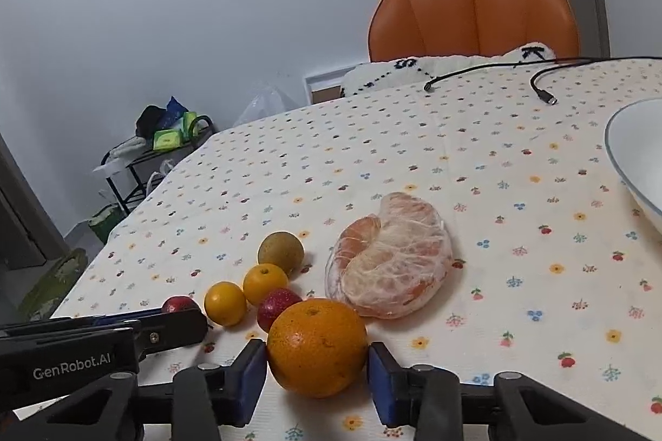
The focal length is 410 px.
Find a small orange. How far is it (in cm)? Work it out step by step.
Location: (267, 277)
Endpoints: (244, 293), (281, 269)
Apparent size = √((281 - 244)² + (293 - 269)²) = 44 px
True size ≈ 2.4 cm
Distance from the camera = focal length × true size / apparent size = 410 × 2.4 / 44 = 22.4 cm
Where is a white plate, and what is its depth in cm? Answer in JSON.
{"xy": [642, 143], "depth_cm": 19.5}
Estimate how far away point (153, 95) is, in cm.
182.3
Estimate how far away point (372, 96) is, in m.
0.477
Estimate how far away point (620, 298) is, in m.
0.150
